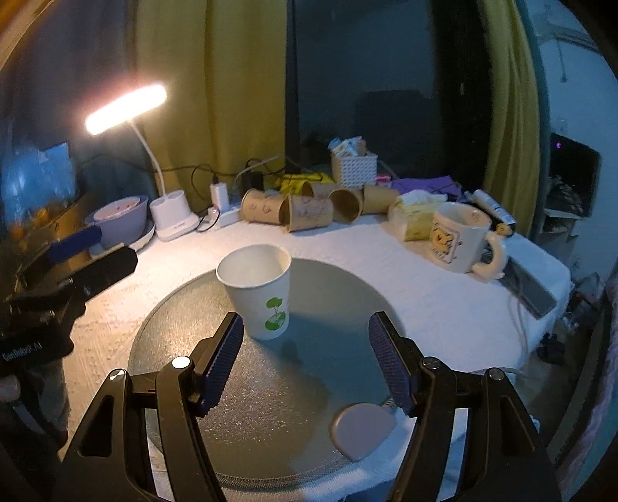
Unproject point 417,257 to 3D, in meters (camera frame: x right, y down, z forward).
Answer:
(0.183, 0.008, 0.361)

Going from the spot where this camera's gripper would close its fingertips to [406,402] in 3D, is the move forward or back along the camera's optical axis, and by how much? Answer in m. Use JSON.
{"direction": "back", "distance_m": 0.066}

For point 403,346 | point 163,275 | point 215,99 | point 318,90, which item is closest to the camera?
point 403,346

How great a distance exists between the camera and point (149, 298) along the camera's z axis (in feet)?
0.962

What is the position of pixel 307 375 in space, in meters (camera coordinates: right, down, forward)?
(0.001, 0.114, 0.200)

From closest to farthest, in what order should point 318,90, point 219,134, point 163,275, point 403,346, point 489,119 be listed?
point 403,346
point 163,275
point 219,134
point 318,90
point 489,119

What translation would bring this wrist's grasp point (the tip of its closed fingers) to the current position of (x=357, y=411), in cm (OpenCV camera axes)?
(4.0, 9.0, 2.7)

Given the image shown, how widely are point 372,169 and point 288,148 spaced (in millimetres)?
225

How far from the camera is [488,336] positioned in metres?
0.209

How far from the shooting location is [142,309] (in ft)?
0.899

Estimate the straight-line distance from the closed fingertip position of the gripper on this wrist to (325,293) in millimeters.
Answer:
173

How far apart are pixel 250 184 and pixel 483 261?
0.495 m

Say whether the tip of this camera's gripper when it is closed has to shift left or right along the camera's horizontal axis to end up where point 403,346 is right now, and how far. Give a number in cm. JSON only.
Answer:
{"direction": "right", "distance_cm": 3.7}

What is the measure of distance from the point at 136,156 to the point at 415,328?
1.998 ft

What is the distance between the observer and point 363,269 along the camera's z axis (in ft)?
1.129

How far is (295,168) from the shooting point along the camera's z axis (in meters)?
0.595

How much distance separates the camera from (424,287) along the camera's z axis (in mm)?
297

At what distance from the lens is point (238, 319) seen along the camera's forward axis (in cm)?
11.2

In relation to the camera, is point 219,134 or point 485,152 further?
point 485,152

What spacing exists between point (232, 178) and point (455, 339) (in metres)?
0.534

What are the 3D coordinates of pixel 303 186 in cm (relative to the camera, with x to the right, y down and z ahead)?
(-0.7, -15.3, 53.3)

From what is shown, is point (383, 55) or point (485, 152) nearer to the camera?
point (383, 55)

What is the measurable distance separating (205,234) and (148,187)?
0.649 feet

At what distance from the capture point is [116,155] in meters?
0.393

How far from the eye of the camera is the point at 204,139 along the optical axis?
0.487 m

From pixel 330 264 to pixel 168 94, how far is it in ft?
1.616

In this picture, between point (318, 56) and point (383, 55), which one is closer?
point (318, 56)
